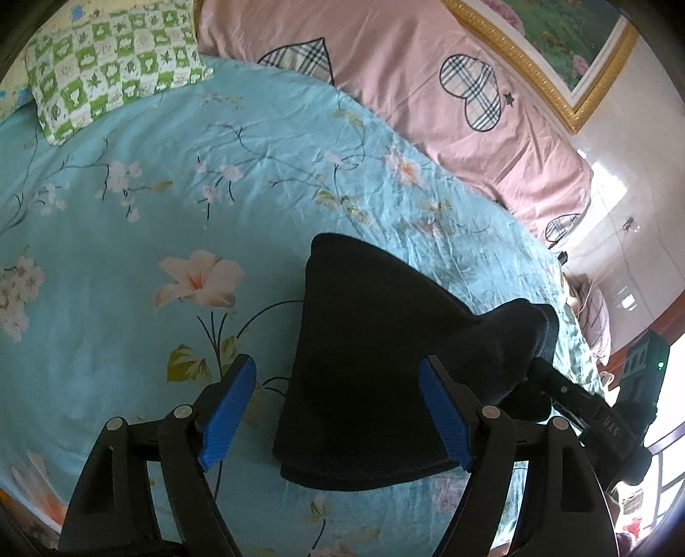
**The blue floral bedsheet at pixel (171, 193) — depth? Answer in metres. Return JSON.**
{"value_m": 0.199}

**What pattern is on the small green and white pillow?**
It has a checkered pattern with little bear and star shapes.

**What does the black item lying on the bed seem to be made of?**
It seems to be made of soft fabric.

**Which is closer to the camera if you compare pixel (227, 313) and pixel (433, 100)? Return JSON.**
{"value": "pixel (227, 313)"}

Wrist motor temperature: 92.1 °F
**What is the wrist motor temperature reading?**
The wrist motor temperature is 92.1 °F.

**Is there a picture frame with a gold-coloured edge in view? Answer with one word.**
Yes

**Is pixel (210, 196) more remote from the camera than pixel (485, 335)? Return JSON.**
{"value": true}

